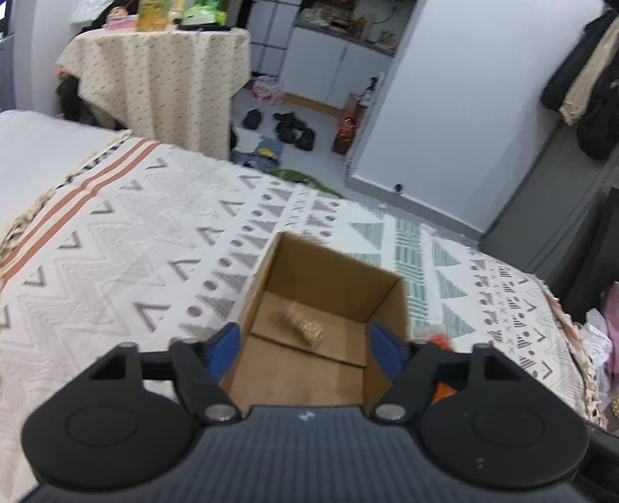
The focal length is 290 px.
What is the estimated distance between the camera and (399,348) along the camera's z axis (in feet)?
0.340

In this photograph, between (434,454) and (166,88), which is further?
(166,88)

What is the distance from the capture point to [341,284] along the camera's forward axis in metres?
0.337

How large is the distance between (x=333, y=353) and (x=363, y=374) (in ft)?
0.146

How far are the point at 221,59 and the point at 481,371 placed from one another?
82.6cm

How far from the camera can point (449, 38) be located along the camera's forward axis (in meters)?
0.935

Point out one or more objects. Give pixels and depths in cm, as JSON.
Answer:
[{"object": "floor", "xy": [270, 127], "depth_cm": 185.2}, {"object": "cloth-covered side table", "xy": [161, 88], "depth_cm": 57.2}, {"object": "blurred snack packet", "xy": [304, 324], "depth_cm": 33.1}, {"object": "open cardboard box", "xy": [321, 268], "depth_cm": 32.9}]

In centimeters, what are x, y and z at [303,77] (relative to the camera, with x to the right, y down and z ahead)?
(-5.2, -153.5, 223.5)

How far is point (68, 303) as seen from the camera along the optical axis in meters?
0.256

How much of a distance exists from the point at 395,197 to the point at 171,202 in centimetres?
130.5

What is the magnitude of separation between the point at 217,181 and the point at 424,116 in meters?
1.153

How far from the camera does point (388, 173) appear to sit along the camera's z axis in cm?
147.7

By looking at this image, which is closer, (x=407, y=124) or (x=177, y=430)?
(x=177, y=430)

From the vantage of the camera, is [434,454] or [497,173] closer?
[434,454]

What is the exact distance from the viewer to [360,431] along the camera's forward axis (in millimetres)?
52

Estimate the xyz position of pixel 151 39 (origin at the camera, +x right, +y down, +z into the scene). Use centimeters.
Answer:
(-35.9, -49.2, 45.7)

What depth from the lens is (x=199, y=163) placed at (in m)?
0.533

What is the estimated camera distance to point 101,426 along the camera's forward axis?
0.141ft
